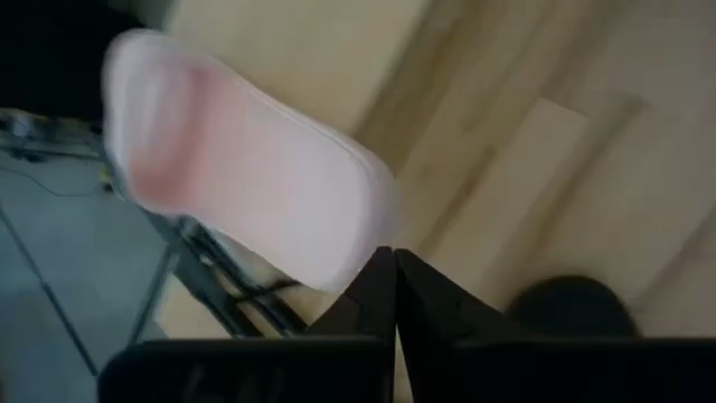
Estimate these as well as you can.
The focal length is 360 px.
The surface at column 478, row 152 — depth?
0.30 m

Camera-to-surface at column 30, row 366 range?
2.44 m

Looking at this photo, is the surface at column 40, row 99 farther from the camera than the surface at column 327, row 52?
Yep

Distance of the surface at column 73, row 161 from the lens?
2.15 m

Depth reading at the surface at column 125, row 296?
1.93 m

